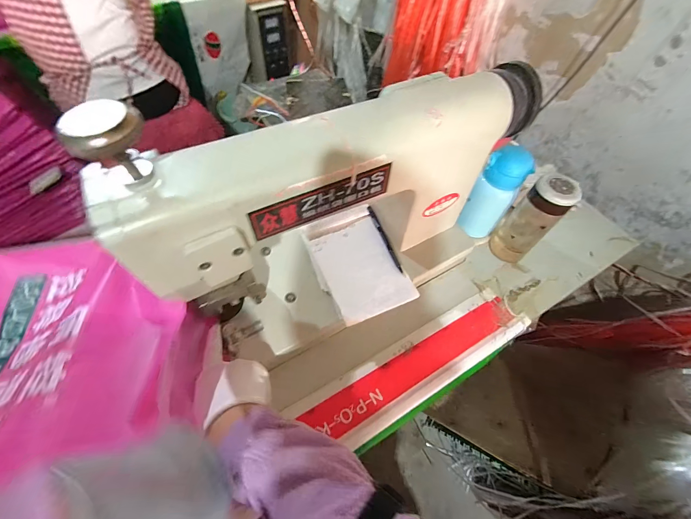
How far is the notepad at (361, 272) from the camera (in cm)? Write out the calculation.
Edges: (330, 216), (383, 313)
Physical span ≈ 18.3 cm
Span in the image = √((383 - 330)² + (313 - 216)²) = 111 px
Focal length ≈ 300 px
Distance from the camera = focal length · physical span / span in the image = 300 · 18.3 / 111 = 49.5 cm
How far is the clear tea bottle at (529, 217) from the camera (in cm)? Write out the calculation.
Edges: (494, 255), (571, 178)
Physical span ≈ 19.5 cm
Span in the image = √((571 - 494)² + (255 - 178)²) = 109 px
Distance from the camera = focal length · physical span / span in the image = 300 · 19.5 / 109 = 53.7 cm
